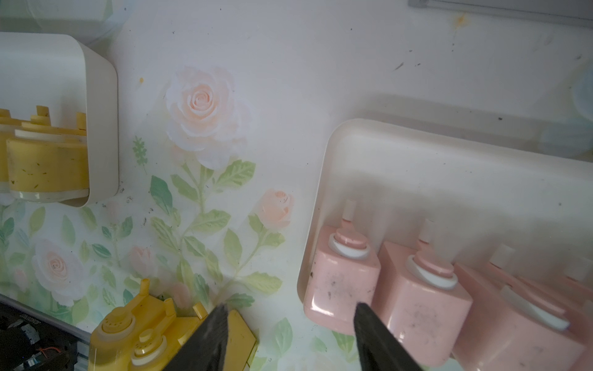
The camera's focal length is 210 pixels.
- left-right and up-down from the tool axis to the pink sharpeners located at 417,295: Right: 94 millimetres, then down: 46 millimetres
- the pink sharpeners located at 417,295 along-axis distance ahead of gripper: 46 millimetres
